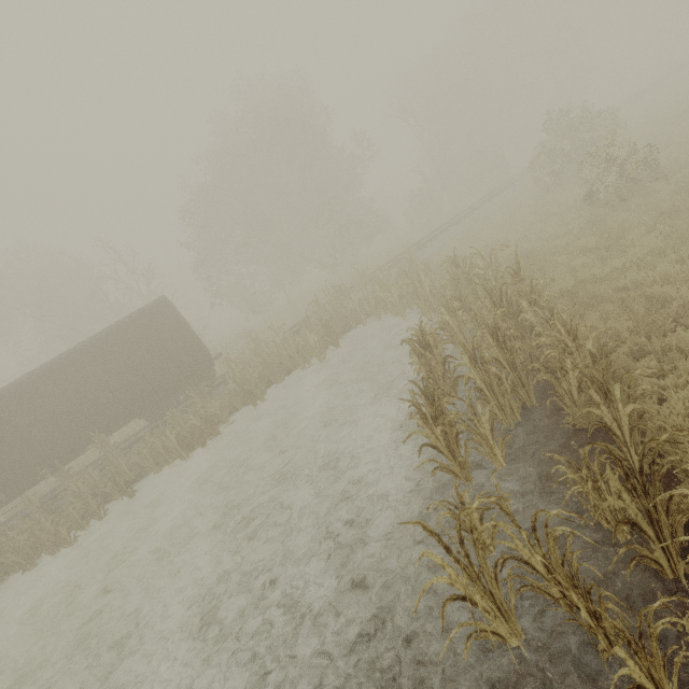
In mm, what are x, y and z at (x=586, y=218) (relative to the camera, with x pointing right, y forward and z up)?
(7876, 11227, 4122)

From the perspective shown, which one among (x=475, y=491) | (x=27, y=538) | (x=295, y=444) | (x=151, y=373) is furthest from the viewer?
(x=151, y=373)

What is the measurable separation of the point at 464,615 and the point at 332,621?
1.91m

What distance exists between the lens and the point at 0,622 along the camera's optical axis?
10305 mm

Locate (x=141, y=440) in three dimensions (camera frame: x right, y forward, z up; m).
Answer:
(-9.37, 15.91, -4.45)

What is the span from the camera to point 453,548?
15.6ft

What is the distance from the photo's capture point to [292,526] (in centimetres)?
696

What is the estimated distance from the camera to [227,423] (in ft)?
46.2

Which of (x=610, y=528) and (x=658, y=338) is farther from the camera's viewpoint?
(x=658, y=338)

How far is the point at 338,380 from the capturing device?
12.2m

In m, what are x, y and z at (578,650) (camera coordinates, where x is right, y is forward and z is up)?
(2.21, 3.25, -2.89)

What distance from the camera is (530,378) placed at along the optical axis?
5.77 meters

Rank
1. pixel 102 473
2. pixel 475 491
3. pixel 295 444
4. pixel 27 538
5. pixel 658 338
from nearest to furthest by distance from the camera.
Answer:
pixel 475 491, pixel 658 338, pixel 295 444, pixel 27 538, pixel 102 473

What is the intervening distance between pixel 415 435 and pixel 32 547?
1292cm

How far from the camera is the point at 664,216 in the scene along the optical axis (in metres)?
8.84

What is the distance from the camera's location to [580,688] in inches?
120

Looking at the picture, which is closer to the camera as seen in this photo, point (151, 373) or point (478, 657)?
point (478, 657)

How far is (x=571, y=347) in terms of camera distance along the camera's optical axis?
510 cm

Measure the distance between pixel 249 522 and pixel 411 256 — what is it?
12.2 m

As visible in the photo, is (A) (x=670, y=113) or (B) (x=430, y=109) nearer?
(A) (x=670, y=113)
